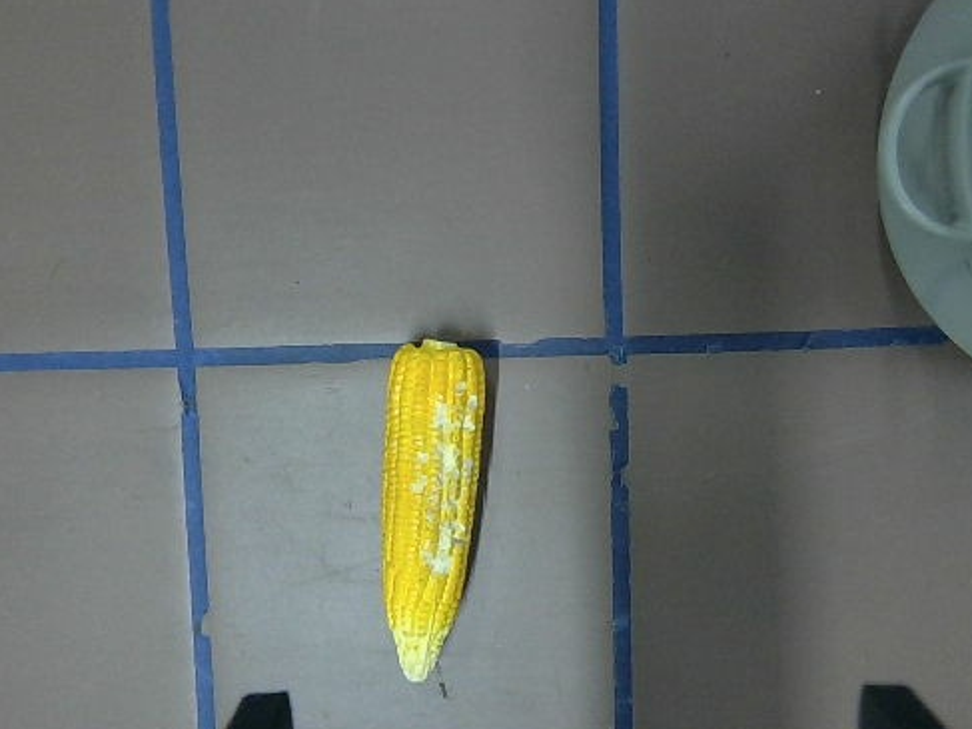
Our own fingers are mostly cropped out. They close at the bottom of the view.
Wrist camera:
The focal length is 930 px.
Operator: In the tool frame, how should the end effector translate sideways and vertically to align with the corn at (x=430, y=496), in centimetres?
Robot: left 4.8 centimeters, then down 3.6 centimeters
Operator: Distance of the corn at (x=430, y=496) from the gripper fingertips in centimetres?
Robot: 31.0 centimeters
